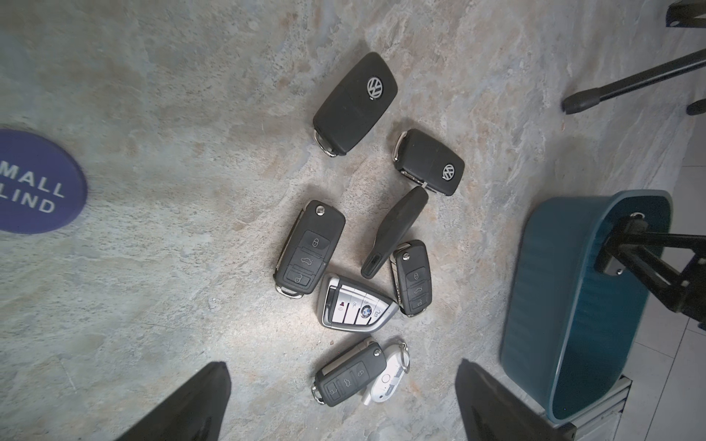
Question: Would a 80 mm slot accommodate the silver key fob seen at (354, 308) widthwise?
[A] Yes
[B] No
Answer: A

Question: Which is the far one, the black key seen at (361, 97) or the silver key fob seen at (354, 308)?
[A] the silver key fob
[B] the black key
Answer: A

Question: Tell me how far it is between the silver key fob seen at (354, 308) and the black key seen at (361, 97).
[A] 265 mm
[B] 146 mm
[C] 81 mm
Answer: B

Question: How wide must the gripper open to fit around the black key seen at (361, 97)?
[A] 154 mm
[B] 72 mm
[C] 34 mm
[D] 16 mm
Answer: C

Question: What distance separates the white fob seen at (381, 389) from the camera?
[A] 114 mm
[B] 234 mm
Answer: B

